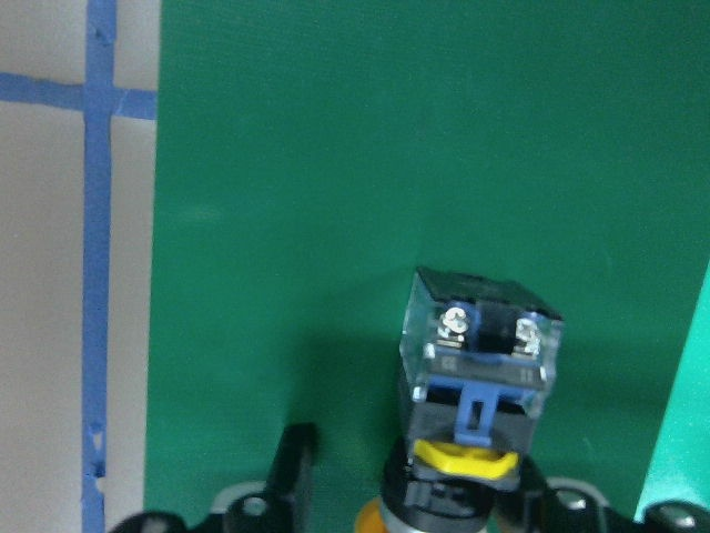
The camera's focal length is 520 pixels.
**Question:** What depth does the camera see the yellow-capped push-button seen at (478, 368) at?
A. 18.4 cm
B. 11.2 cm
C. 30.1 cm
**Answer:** B.

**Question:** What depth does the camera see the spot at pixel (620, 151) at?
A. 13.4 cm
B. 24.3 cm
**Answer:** A.

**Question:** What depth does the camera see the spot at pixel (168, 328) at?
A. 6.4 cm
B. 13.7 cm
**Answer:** B.

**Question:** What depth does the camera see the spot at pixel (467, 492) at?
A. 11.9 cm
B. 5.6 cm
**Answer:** A.

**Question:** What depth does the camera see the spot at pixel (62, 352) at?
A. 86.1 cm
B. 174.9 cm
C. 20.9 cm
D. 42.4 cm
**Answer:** C.

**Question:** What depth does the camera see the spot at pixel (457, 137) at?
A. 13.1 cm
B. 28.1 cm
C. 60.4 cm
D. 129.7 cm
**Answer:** A.

